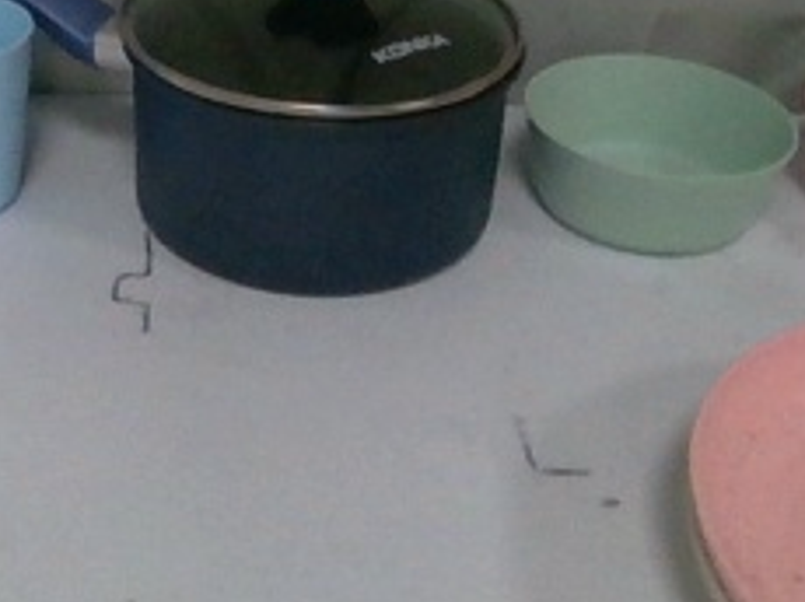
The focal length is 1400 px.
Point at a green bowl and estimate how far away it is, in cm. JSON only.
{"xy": [621, 131], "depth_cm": 68.5}
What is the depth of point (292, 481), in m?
0.48
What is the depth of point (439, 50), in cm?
56.0
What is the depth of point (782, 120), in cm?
62.2
